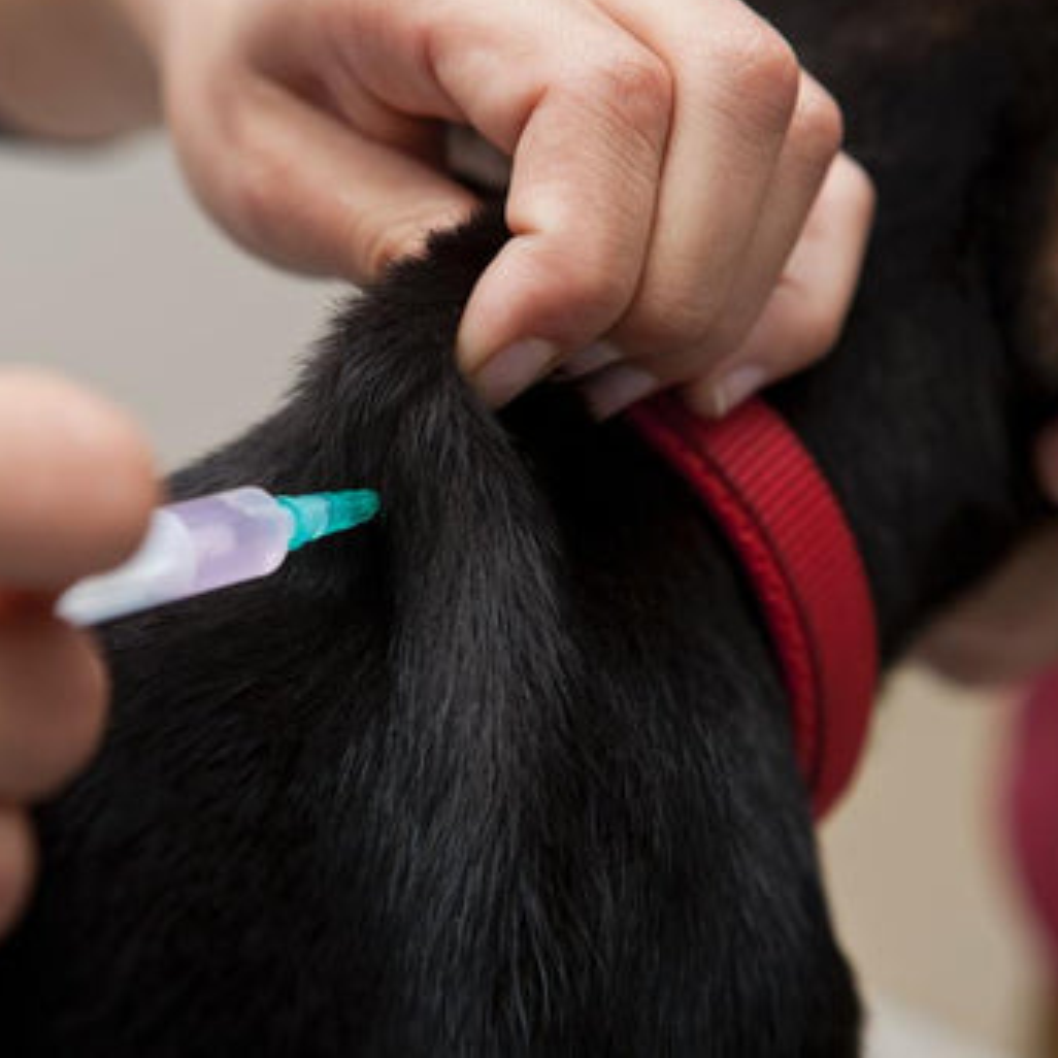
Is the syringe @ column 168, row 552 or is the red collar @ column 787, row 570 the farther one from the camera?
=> the red collar
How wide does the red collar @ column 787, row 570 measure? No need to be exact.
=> approx. 2 cm
